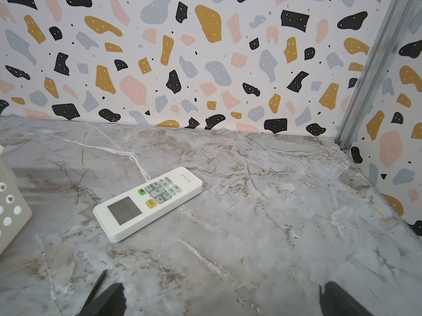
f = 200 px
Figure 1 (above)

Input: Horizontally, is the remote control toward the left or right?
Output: Left.
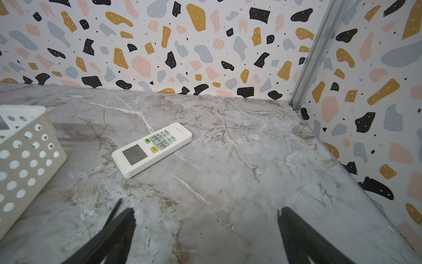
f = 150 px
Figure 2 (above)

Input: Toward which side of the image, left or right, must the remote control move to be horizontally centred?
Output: Right.
